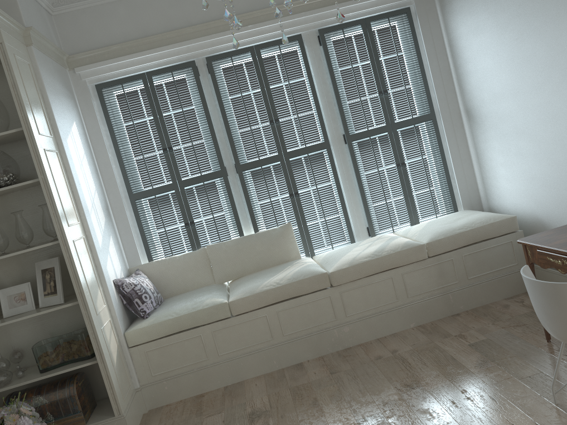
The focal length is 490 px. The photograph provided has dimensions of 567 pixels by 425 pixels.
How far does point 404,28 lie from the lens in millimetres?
4444

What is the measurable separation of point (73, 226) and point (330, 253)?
2064 millimetres

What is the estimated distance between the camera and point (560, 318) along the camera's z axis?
2119 millimetres

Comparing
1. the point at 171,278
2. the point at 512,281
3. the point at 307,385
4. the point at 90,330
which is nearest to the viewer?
the point at 90,330

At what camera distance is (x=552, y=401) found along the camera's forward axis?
2460mm

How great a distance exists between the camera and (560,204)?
353cm

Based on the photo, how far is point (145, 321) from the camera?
366 centimetres

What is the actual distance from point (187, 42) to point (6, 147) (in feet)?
5.55

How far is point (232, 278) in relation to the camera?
4264 millimetres

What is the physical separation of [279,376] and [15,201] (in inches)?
87.6

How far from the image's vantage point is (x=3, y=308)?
3.28 m

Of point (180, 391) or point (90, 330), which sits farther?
point (180, 391)

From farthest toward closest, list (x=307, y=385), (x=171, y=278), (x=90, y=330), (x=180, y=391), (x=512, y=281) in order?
1. (x=171, y=278)
2. (x=512, y=281)
3. (x=180, y=391)
4. (x=307, y=385)
5. (x=90, y=330)

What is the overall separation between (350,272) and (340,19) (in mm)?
2423

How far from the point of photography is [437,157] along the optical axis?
4.63m

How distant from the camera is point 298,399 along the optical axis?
319 centimetres

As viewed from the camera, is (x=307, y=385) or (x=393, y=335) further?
(x=393, y=335)

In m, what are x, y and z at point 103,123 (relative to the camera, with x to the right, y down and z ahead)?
(-1.54, -0.76, 4.24)

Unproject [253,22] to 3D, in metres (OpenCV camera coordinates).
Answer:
(-0.26, -1.65, 4.29)

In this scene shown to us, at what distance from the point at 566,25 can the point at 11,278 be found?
397cm

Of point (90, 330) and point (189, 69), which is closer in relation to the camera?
point (90, 330)

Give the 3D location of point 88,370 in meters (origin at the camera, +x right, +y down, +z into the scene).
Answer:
(-1.39, 1.13, 3.54)

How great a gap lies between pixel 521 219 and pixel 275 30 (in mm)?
2622
